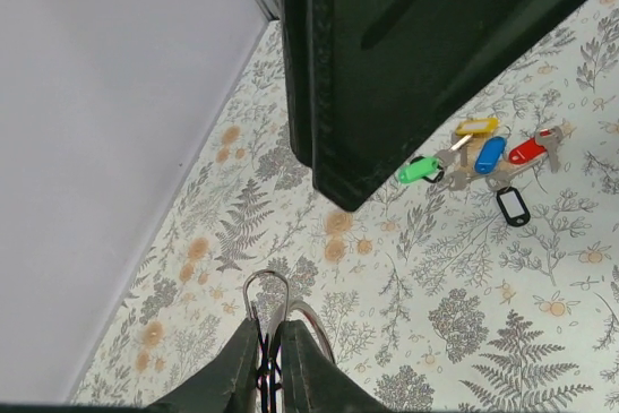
Does the right side of the frame lie nearer to the red key at (529, 151) than the left side does?
=> Yes
If you had to point to where the black tag at (516, 213) is, would you point left or right of centre?
=> Right
